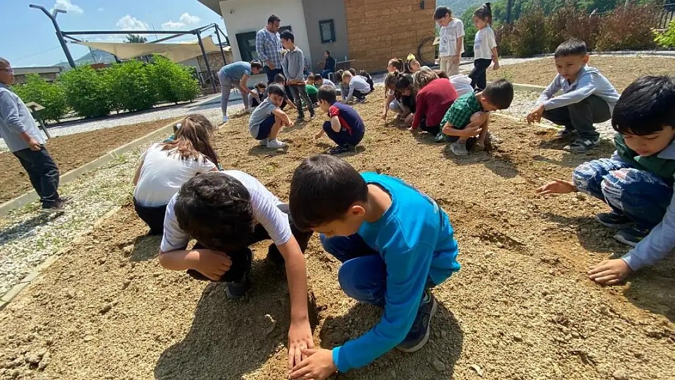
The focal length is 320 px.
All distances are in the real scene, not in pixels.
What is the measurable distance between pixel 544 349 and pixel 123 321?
2.21 meters

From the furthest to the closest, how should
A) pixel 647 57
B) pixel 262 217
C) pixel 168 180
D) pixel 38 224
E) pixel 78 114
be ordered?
pixel 78 114 > pixel 647 57 > pixel 38 224 > pixel 168 180 > pixel 262 217

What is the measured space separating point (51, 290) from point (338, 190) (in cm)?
246

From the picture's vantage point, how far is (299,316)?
4.70ft

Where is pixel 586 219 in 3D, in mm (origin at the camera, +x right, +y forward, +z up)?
(1651, 2150, -193)

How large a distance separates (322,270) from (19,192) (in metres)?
4.81

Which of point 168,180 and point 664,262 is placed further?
point 168,180

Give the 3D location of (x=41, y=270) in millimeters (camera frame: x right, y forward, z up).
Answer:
(-2301, 2523, -629)

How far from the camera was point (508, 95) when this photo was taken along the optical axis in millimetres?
3029

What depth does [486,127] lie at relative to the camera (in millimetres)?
3518

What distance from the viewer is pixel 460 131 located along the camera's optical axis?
3465 millimetres

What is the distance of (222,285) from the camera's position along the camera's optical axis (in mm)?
2047

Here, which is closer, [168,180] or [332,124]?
[168,180]

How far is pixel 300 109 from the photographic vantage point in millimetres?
6660

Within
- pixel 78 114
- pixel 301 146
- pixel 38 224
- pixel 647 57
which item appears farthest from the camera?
pixel 78 114

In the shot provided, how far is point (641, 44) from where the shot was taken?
1000cm

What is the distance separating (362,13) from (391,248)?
14.4m

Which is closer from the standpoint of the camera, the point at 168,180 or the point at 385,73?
the point at 168,180

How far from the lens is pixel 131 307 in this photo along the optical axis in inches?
78.9

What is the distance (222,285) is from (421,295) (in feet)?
4.50

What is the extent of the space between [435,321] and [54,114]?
50.0 ft

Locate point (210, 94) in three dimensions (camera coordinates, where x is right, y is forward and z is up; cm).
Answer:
(-693, 1764, 519)

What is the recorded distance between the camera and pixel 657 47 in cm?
973
